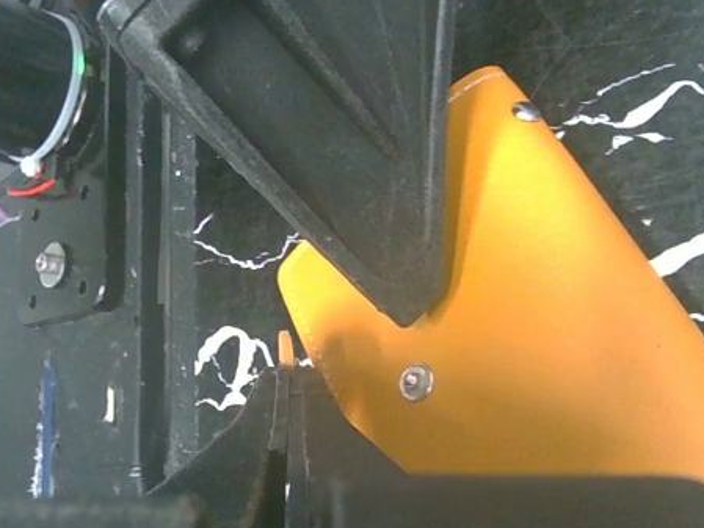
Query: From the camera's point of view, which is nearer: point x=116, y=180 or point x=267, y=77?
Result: Point x=267, y=77
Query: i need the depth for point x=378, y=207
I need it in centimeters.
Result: 14.1 centimetres
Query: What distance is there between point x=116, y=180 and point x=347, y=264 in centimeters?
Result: 16.3 centimetres
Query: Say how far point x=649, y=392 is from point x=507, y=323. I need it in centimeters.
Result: 3.0 centimetres
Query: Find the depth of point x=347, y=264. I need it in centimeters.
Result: 14.0 centimetres
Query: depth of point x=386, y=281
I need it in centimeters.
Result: 14.5 centimetres
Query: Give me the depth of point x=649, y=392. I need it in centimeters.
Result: 12.8 centimetres
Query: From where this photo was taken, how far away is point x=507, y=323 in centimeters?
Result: 14.5 centimetres
